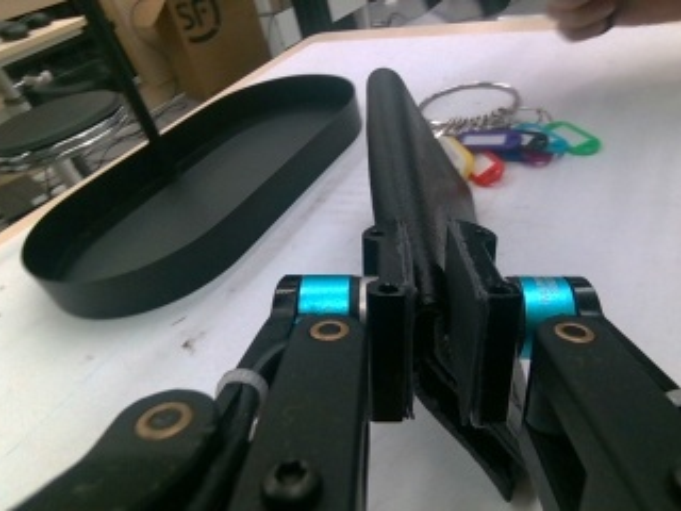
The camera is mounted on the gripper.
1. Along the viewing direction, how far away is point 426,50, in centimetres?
53.2 cm
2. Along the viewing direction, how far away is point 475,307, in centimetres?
7.8 cm
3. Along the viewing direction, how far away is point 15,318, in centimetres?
31.4 cm
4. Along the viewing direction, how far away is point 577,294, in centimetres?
7.7 cm
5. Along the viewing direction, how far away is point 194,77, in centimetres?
244.6 cm
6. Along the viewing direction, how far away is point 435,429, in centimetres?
18.1 cm
